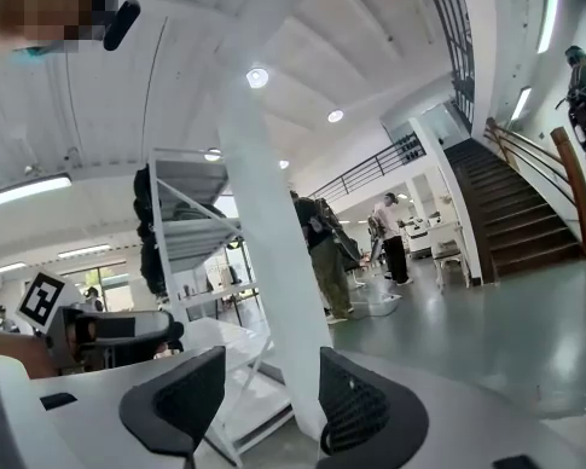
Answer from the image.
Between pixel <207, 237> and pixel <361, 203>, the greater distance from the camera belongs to pixel <361, 203>.
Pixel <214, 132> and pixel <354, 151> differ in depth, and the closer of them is pixel <214, 132>.
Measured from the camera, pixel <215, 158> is 1.18 meters away.
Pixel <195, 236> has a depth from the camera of 1.15 meters.
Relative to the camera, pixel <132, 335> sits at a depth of 0.12 meters.
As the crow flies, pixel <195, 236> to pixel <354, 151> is 7.07 meters.
